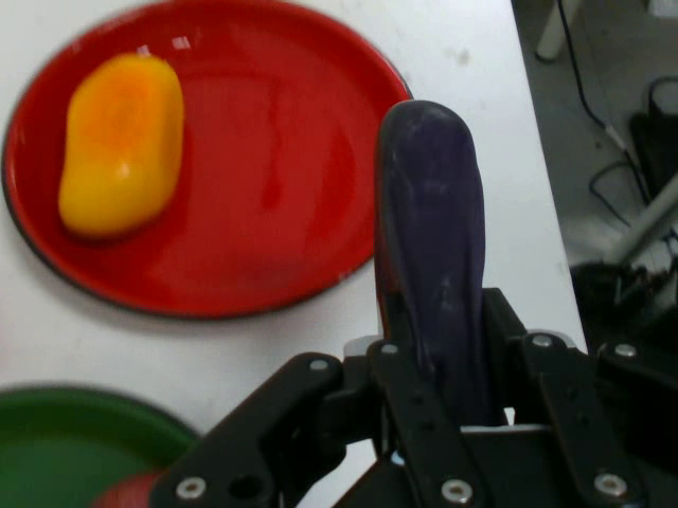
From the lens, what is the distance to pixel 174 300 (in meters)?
0.349

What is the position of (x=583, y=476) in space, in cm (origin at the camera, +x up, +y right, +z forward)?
(-3.5, 3.8, 10.0)

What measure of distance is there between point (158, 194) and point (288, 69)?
14.3cm

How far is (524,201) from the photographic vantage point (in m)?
0.419

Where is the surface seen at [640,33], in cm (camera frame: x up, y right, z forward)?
(45.7, 62.3, 134.0)

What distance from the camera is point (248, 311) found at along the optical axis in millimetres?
329

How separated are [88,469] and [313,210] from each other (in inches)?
7.46

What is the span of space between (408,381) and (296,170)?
11.68 inches

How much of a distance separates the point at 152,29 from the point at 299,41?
0.099 metres

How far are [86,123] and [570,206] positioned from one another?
932 mm

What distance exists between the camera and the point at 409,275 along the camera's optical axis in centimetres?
18.3

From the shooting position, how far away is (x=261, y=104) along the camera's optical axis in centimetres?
43.7

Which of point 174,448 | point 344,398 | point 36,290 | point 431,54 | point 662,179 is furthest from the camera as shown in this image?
point 662,179

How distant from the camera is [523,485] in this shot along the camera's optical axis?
0.107 meters

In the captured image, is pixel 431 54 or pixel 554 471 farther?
pixel 431 54

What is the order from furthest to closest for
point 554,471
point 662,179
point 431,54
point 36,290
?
point 662,179 → point 431,54 → point 36,290 → point 554,471

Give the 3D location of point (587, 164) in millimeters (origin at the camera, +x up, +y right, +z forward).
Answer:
(160, 446, 1162)

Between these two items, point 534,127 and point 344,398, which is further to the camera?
point 534,127

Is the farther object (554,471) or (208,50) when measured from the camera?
(208,50)

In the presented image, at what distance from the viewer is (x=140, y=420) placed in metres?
0.300

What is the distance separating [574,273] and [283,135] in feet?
1.944

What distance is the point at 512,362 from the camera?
159 millimetres

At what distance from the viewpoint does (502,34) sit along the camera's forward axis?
48.9cm
